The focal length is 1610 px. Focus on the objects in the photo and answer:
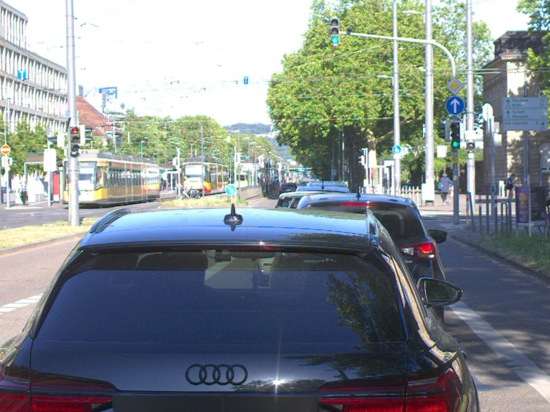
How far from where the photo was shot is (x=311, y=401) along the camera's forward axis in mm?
5187

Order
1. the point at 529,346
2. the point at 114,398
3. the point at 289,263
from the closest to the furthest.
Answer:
the point at 114,398
the point at 289,263
the point at 529,346

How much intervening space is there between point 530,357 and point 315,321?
9.68 m

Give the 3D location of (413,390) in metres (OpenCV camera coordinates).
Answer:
(0.45, 0.60, 5.26)

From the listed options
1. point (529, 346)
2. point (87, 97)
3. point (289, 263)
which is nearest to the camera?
point (289, 263)

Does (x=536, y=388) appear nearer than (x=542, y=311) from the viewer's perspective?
Yes

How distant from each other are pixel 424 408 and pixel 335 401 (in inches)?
12.6

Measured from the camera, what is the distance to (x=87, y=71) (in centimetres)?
5045

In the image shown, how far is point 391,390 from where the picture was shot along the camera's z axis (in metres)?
5.19

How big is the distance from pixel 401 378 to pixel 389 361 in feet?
0.27

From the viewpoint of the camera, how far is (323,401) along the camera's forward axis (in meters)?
5.16

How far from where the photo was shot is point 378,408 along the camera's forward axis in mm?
5195

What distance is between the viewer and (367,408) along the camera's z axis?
518 cm

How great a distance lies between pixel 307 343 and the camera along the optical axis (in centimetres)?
524

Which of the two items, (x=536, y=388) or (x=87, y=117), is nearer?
(x=536, y=388)

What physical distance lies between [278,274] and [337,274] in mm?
209

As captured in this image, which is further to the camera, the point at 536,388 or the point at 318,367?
the point at 536,388

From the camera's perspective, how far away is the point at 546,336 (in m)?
16.7

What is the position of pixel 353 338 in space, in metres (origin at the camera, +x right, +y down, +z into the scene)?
(0.26, 0.44, 5.32)

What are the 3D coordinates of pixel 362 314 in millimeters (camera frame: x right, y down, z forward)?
(301, 370, 5506)

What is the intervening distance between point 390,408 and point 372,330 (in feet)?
0.87

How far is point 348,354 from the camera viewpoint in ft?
17.1

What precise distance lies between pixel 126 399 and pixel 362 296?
2.87 ft
